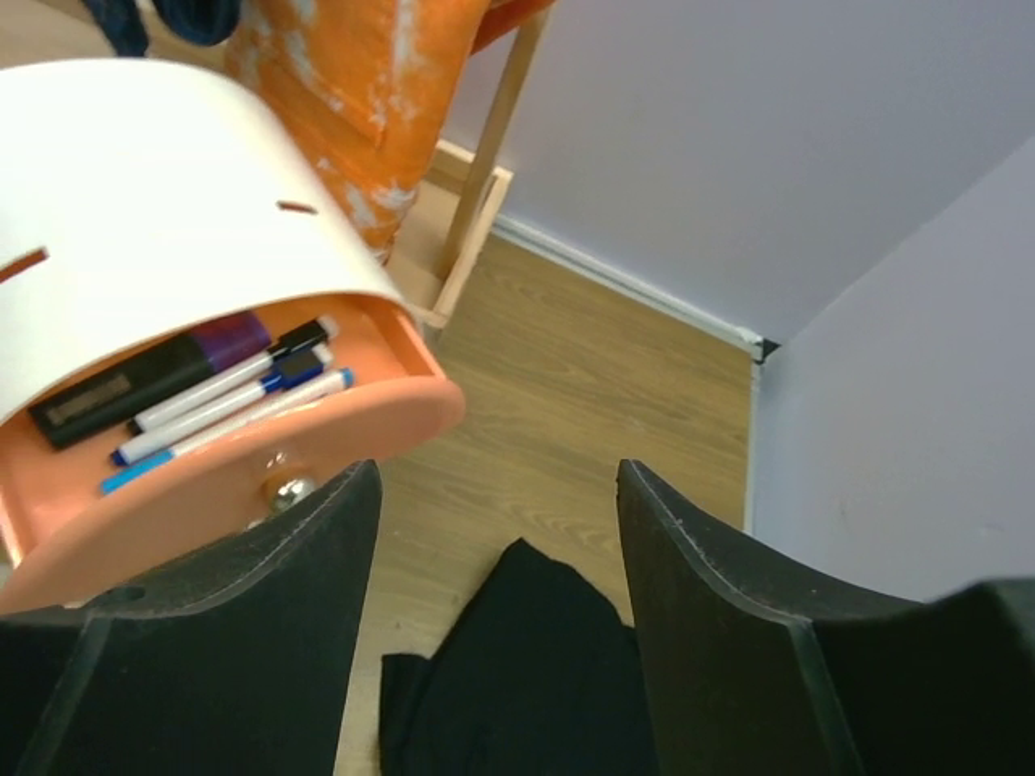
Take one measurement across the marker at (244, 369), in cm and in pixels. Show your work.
Real span ≈ 11.0 cm
Opposite edges: (130, 428), (336, 322)
Span in pixels = √((336 - 130)² + (428 - 322)²) = 232 px
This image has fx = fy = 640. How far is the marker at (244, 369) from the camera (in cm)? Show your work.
Distance = focal length × real span / span in pixels = 640 × 11.0 / 232 = 30.3 cm
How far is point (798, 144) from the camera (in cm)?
58.2
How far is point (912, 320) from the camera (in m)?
0.572
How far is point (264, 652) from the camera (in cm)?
8.3
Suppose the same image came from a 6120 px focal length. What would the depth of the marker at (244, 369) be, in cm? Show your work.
Distance = focal length × real span / span in pixels = 6120 × 11.0 / 232 = 290.2 cm
